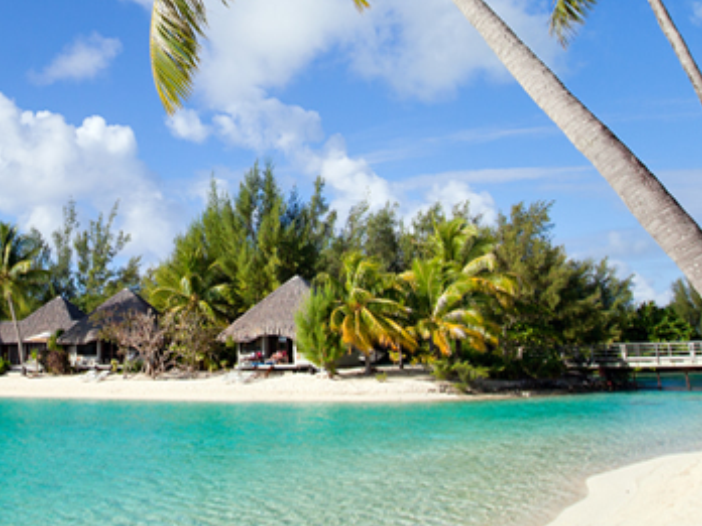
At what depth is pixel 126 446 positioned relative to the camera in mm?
11829

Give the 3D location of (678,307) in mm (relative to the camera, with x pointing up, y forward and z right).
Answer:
(-2353, 51477, 17809)

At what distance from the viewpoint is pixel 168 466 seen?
993cm

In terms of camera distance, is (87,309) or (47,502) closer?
(47,502)

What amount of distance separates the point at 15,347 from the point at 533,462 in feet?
78.8

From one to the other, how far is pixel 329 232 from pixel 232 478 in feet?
88.2

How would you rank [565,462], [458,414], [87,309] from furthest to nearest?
[87,309]
[458,414]
[565,462]

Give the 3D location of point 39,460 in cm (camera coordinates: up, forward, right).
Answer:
(-271, 1021, -428)

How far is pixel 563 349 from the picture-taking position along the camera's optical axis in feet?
101

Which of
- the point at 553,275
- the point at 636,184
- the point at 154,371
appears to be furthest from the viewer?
the point at 553,275

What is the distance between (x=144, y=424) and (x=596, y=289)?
20.5 meters

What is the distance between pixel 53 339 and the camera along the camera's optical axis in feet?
87.7

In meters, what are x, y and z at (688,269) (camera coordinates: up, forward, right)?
(-0.01, 3.32, 1.19)

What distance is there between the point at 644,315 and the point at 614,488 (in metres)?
30.9

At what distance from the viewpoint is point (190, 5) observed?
5.01 m

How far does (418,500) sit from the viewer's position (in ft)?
26.9

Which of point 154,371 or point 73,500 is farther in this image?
point 154,371

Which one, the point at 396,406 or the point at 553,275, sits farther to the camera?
the point at 553,275

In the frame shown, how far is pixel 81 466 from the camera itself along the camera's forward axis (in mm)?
9788

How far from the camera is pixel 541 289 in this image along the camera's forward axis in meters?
30.0

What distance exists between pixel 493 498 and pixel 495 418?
30.5ft

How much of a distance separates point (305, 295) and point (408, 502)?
57.2ft

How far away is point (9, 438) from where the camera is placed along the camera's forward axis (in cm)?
1251
